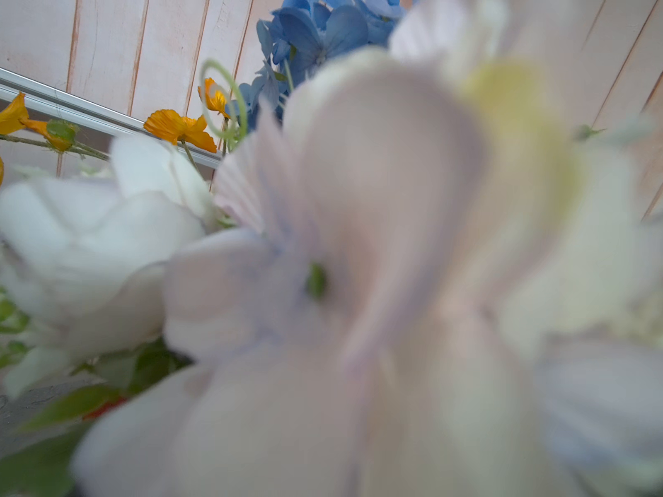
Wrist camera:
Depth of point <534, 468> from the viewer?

about 0.06 m

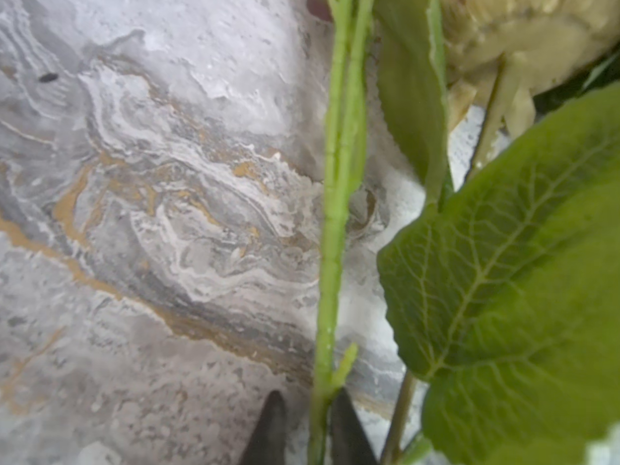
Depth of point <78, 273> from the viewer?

about 0.09 m

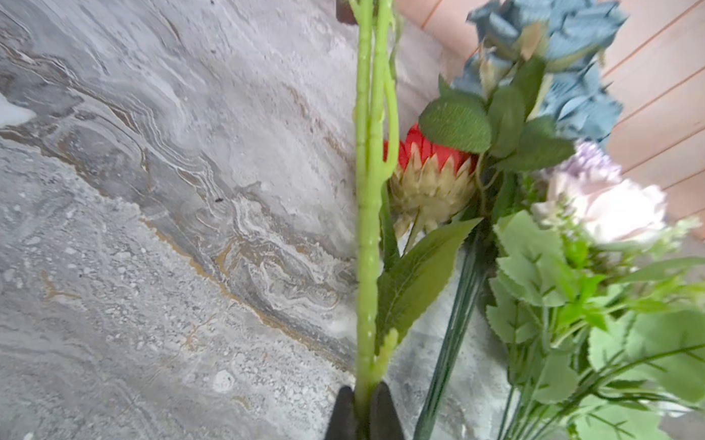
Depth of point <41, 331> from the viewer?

about 0.16 m

